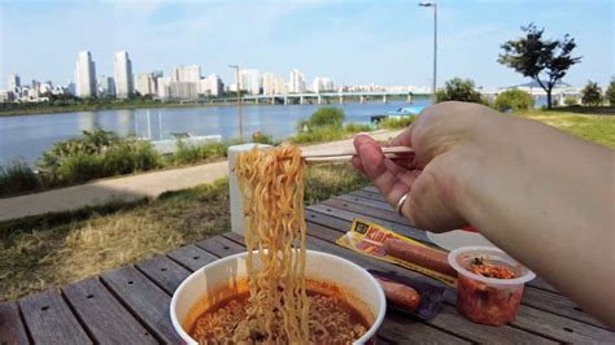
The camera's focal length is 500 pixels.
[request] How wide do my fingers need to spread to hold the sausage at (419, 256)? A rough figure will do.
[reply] Close to 2 centimetres.
